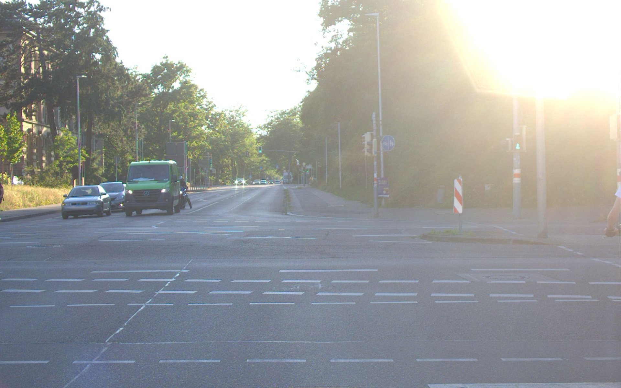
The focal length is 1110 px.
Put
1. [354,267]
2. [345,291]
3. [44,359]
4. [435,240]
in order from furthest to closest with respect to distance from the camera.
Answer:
[435,240] > [354,267] > [345,291] > [44,359]

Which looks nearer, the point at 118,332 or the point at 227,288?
the point at 118,332

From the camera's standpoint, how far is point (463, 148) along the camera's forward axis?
1851 inches

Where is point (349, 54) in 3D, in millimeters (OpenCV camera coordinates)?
(2112, -6933, 57042)

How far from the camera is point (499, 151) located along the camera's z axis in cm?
4644

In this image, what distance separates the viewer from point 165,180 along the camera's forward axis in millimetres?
46478

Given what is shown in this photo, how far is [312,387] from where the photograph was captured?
316 inches

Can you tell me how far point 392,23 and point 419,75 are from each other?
4.30 m

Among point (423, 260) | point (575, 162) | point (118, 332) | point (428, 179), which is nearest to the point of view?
point (118, 332)

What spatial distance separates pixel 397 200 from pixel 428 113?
4123mm

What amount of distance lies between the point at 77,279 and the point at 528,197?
30274 mm

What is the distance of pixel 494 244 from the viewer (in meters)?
23.2

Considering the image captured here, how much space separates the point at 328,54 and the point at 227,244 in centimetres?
3120

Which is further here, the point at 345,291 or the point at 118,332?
the point at 345,291

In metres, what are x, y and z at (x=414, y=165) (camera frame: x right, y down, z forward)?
(4.55, -1.04, 47.61)

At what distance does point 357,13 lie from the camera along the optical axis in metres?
54.2

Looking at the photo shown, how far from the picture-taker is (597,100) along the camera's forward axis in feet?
136

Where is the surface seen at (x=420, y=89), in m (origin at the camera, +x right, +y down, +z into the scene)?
(5.21, -4.66, 51.64)

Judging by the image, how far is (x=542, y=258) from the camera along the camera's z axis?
64.7ft

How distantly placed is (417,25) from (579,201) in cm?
1031

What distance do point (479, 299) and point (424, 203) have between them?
3433cm

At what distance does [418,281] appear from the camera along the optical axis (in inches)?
618

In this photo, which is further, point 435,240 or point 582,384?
point 435,240
